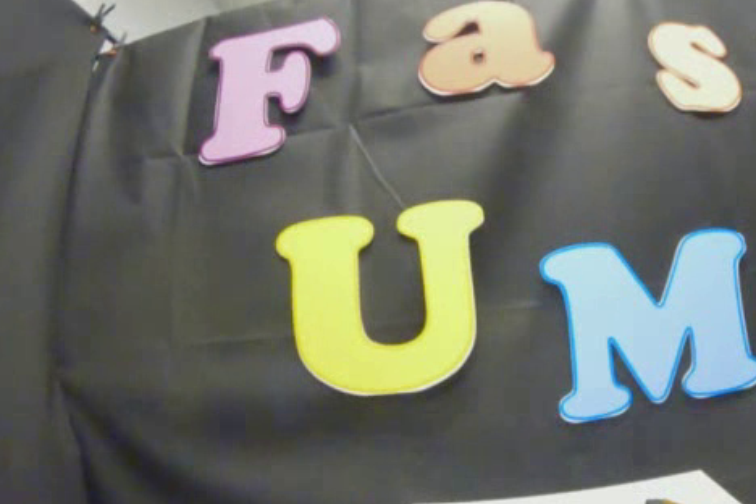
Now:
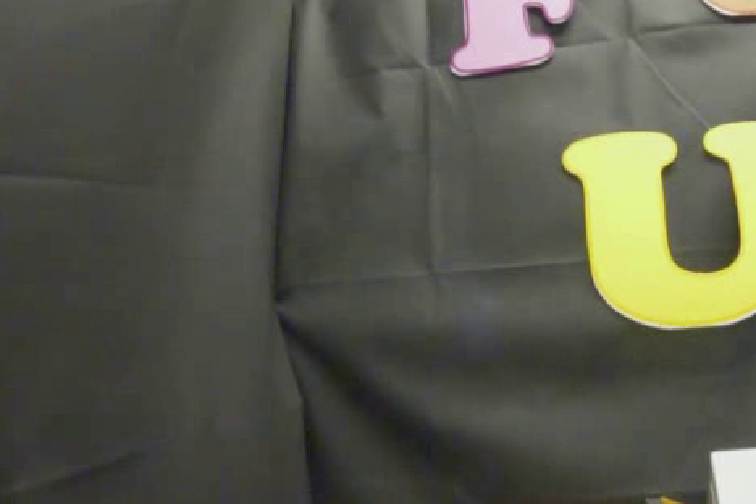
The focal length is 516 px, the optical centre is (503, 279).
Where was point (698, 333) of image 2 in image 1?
[393, 399]
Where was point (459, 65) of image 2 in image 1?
[205, 155]
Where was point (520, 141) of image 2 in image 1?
[248, 225]
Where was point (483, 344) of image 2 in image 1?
[209, 410]
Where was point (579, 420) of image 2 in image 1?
[293, 479]
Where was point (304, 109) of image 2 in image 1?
[85, 193]
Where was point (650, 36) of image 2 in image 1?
[369, 121]
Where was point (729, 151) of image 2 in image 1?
[419, 231]
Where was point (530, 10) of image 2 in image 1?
[270, 100]
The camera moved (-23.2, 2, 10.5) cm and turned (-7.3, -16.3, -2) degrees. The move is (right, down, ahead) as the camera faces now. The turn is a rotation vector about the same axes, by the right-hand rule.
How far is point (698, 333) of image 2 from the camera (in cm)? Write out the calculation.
Match in image 1: (393, 399)
Lens distortion: too large to triangulate
Depth by eye ≈ 68.1 cm
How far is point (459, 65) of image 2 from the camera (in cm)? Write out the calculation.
Match in image 1: (205, 155)
Lens distortion: too large to triangulate
Depth by eye ≈ 85.0 cm
